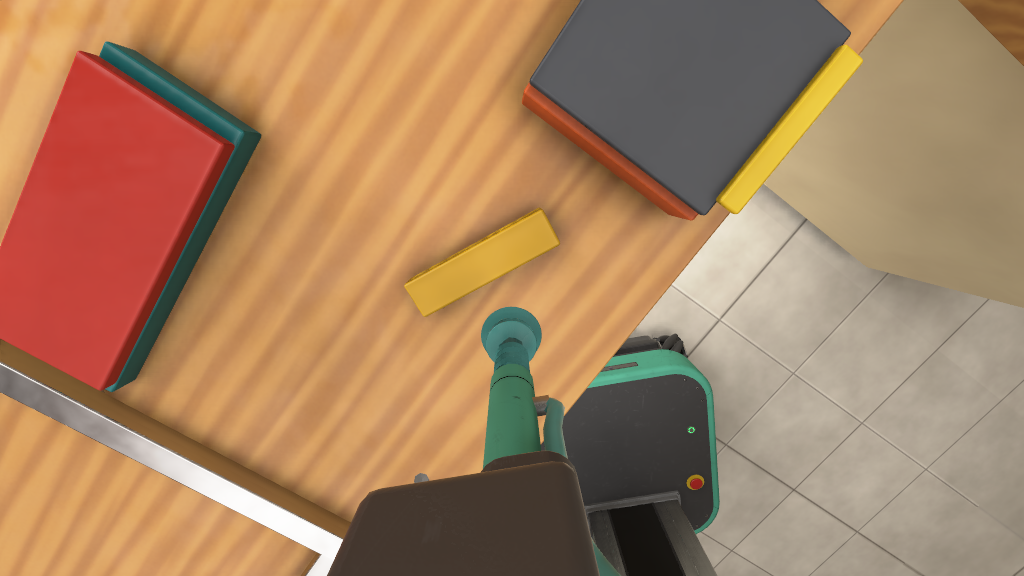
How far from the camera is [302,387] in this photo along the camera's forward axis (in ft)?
1.10

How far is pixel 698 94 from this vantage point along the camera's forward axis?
0.773 ft

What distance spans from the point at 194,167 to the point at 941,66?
736 mm

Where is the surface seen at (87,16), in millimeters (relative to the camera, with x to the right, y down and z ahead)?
(-266, -170, 266)

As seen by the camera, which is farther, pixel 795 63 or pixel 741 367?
pixel 741 367

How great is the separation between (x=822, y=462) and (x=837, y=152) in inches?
46.29

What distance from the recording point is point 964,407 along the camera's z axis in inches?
55.19

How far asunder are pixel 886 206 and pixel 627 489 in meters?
0.89

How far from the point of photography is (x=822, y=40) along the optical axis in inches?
9.02

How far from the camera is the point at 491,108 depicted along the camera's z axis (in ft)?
0.93

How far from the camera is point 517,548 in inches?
1.86

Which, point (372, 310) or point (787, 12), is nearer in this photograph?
point (787, 12)

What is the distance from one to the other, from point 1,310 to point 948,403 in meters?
2.13

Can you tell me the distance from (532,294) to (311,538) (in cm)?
27.3

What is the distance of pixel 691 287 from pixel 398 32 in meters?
1.20

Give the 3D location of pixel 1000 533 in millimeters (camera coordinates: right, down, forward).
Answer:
(1770, 890, 1539)

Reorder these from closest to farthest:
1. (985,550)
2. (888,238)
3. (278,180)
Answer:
(278,180)
(888,238)
(985,550)

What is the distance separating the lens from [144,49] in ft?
0.89

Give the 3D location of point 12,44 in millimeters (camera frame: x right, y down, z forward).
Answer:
(-317, -155, 270)

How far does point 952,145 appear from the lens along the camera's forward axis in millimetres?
578

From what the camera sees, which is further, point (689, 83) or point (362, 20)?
point (362, 20)

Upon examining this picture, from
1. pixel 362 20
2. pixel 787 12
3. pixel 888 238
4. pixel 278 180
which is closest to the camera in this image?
pixel 787 12

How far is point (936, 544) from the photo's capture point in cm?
154.8
